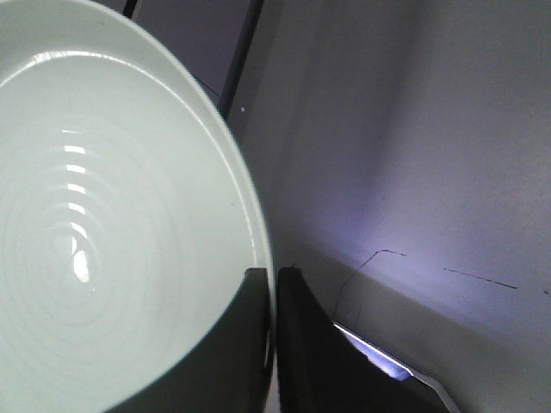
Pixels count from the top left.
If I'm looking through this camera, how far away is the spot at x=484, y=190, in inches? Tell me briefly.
Estimated at 40 in.
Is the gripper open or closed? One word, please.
Closed
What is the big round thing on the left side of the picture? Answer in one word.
Plate
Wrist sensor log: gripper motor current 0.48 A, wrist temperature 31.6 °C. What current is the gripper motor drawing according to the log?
The gripper motor is drawing 0.48 A.
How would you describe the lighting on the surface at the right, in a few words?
Dim, with a purplish tint
